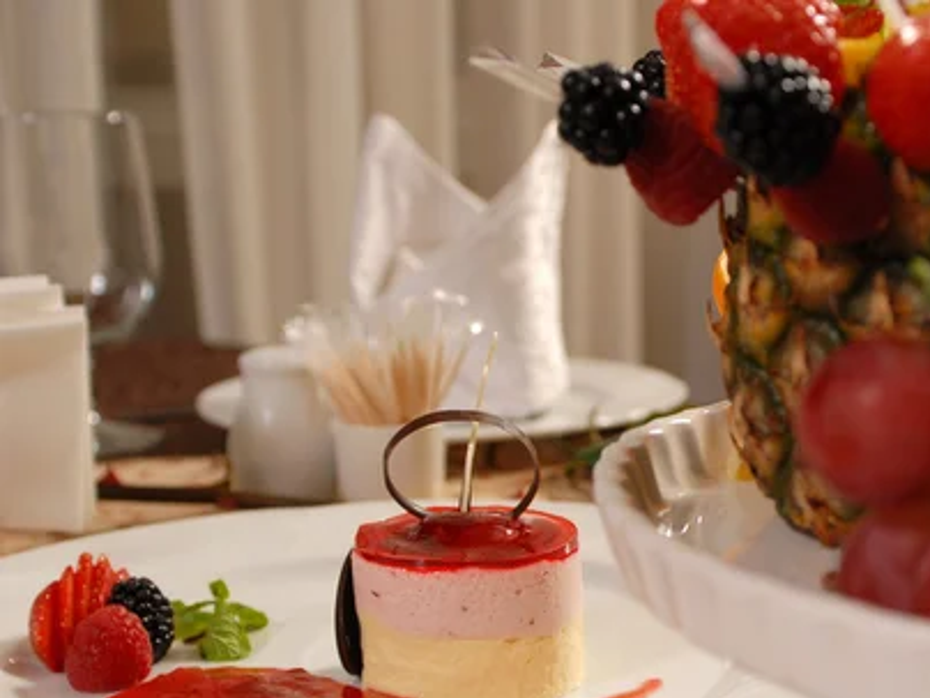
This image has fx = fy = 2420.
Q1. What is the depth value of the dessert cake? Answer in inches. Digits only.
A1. 27.4

